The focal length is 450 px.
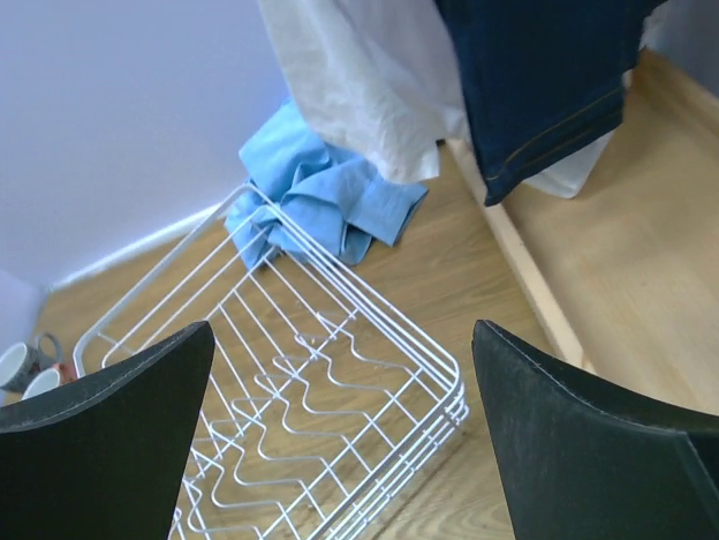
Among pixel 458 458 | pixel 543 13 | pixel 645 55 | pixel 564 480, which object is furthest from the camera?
pixel 645 55

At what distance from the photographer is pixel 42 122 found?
65.5cm

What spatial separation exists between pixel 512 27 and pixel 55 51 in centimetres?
58.6

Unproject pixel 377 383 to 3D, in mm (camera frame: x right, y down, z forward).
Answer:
(19, 120, 478)

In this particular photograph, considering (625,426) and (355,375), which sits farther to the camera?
(355,375)

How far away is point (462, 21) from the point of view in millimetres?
261

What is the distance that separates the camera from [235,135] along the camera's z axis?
70.2cm

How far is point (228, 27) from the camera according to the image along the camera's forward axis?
0.57 meters

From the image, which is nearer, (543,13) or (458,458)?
(543,13)

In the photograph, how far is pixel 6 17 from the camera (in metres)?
0.54

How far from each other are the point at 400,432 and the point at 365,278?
0.20m

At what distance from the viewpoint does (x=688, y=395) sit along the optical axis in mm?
346

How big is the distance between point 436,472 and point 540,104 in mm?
318

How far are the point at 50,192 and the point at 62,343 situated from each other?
26.3cm

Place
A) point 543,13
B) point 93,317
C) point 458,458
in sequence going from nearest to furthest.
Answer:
point 543,13 → point 458,458 → point 93,317

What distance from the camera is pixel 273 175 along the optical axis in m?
0.62

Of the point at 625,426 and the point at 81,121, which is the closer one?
the point at 625,426

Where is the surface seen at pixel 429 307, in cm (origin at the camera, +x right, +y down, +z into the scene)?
(7.7, 4.2, 50.1)

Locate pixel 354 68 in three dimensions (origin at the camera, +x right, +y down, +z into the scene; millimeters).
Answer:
(-4, -162, 364)

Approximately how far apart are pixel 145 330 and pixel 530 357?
708mm

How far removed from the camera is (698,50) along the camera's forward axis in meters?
0.46

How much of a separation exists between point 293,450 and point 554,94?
0.41m

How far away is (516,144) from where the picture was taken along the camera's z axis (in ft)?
1.06
